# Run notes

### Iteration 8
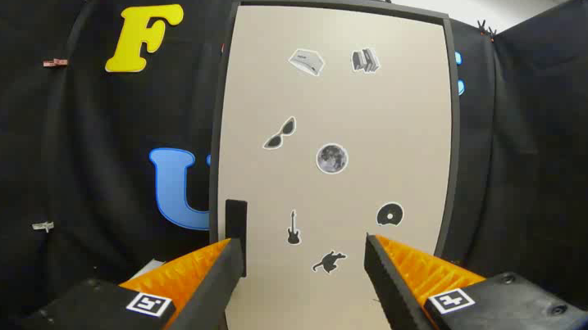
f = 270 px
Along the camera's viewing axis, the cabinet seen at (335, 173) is 34 cm out.
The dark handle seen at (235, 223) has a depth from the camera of 35 cm.
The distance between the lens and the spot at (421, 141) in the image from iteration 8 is 33 cm.

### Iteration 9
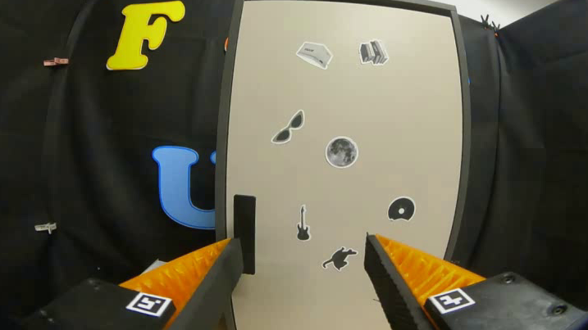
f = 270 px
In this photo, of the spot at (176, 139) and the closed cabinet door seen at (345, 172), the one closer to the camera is the closed cabinet door seen at (345, 172).
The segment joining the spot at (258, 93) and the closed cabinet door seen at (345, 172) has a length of 16 cm.
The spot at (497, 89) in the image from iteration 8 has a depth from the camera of 84 cm.
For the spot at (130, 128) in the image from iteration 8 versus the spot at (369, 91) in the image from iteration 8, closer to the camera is the spot at (369, 91) in the image from iteration 8.
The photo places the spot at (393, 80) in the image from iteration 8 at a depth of 32 cm.
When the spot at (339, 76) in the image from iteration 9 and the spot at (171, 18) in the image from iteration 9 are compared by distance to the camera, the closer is the spot at (339, 76) in the image from iteration 9.
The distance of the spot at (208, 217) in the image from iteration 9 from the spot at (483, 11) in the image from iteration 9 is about 161 cm.
